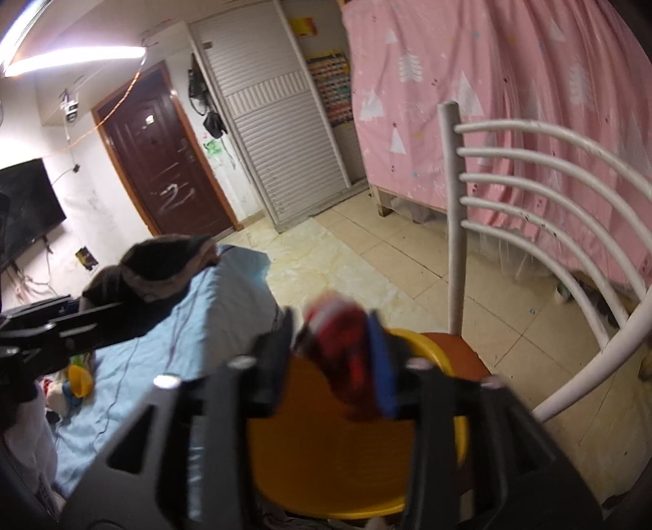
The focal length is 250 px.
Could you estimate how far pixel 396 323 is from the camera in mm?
1051

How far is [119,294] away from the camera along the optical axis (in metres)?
0.089

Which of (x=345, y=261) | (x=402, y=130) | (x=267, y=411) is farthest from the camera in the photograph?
(x=345, y=261)

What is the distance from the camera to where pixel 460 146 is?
291mm

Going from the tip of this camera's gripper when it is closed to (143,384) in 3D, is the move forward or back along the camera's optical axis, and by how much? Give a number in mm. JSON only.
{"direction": "forward", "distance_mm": 41}

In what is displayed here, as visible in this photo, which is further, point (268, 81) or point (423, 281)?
point (268, 81)

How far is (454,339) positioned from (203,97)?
84.69 inches

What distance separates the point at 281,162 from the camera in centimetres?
189.9

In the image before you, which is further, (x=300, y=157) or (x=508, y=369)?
(x=300, y=157)

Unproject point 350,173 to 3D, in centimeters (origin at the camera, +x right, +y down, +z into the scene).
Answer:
(18.6, -76.9, 223.4)

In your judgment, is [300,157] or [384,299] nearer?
[384,299]

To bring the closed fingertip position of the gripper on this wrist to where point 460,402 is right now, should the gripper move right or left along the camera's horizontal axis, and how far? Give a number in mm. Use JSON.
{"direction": "right", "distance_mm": 40}

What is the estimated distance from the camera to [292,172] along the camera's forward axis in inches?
77.83

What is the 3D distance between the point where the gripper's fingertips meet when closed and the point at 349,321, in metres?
0.020

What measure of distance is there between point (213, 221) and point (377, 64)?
7.113 ft

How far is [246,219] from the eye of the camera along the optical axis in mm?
2595

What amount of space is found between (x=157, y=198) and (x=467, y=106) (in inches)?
106.10

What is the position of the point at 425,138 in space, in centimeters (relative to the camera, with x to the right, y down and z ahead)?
(46.8, -58.2, 107.1)

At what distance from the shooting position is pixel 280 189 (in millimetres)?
1998

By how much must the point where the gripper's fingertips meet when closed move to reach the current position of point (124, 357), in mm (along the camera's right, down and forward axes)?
(-252, 87, 82)

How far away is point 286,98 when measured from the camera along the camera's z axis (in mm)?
1678

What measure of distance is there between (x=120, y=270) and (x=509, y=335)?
43.67 inches

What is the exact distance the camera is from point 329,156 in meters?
2.043

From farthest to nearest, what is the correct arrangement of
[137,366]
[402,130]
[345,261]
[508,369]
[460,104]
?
[345,261] > [402,130] > [460,104] > [508,369] > [137,366]

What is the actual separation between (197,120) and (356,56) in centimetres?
162.9

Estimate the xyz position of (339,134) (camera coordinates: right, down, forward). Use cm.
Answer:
(8.0, -107.9, 202.7)

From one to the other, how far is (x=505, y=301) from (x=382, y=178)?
40.29 inches
